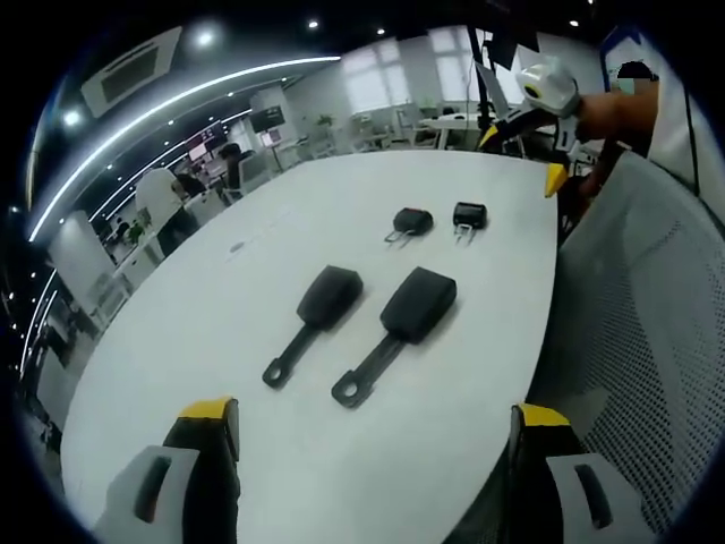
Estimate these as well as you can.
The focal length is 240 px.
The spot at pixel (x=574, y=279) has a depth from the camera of 0.214 m.
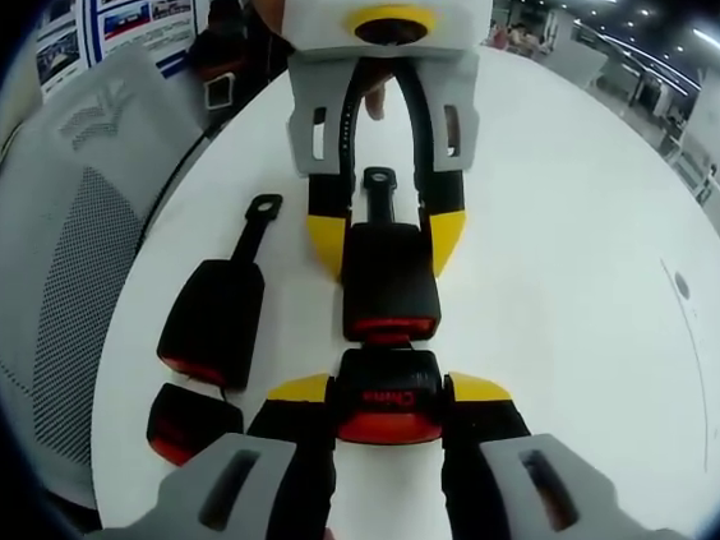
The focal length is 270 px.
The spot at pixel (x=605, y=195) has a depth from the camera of 0.233 m.
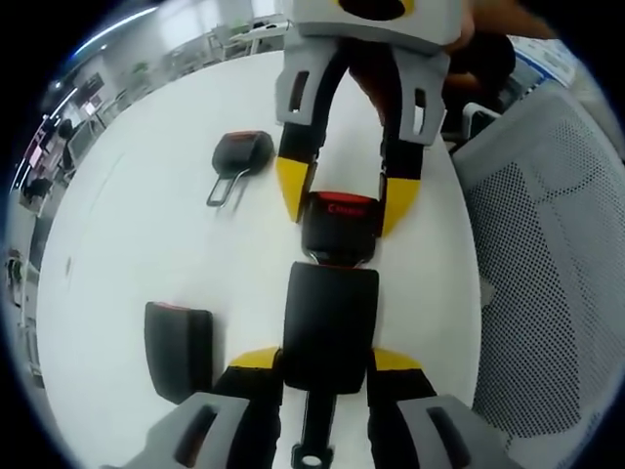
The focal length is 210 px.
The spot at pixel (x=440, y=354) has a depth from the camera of 0.119 m.
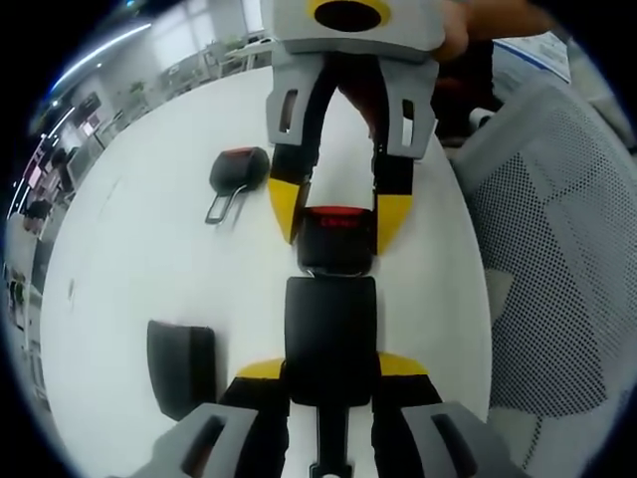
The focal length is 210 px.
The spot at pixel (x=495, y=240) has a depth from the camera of 0.157 m.
